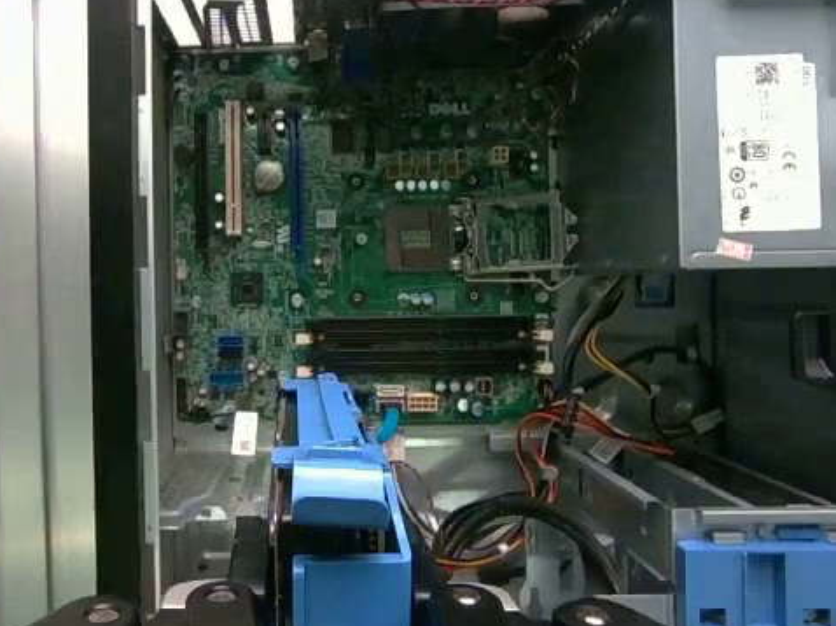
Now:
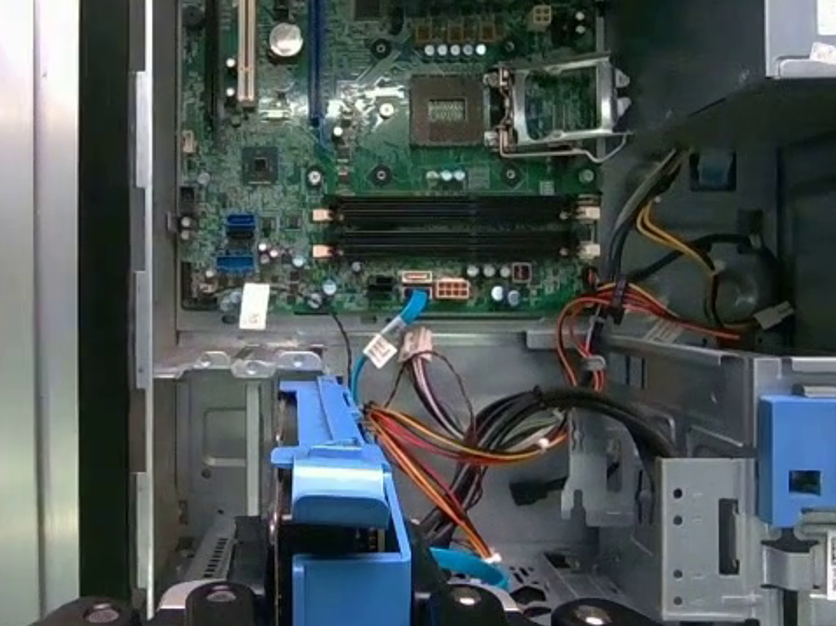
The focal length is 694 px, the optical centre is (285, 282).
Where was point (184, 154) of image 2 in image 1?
[177, 280]
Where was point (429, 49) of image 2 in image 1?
[399, 184]
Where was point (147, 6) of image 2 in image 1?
[148, 210]
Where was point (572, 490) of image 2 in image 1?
[529, 588]
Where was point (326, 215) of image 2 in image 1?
[308, 339]
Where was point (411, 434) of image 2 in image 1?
hidden
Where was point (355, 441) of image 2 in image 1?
on the gripper
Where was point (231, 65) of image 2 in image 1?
[220, 197]
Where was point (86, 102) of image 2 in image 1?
[97, 299]
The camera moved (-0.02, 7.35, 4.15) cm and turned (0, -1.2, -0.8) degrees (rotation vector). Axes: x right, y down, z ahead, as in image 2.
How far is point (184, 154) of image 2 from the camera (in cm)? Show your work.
Match in image 1: (177, 280)
Lens distortion: small
Corrected for the turn = (177, 280) rotated by (0, 1.2, 0.8) degrees = (192, 279)
Parallax in y = 279 - 154 = 125 px
Pixels from centre = 279 - 282 = -3 px
Depth = (focal length * move down - pixels from centre * move ahead) / parallax = (694 * 7.35 - (-3) * 4.15) / 125 = (5100.9 - (-12.45)) / 125 = 5113.35 / 125 = 40.9 cm
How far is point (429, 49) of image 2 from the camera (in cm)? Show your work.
Match in image 1: (399, 184)
Lens distortion: small
Corrected for the turn = (399, 184) rotated by (0, 1.2, 0.8) degrees = (415, 185)
Parallax in y = 185 - 49 = 136 px
Pixels from centre = 185 - 282 = -97 px
Depth = (focal length * move down - pixels from centre * move ahead) / parallax = (694 * 7.35 - (-97) * 4.15) / 136 = (5100.9 - (-402.55)) / 136 = 5503.45 / 136 = 40.5 cm
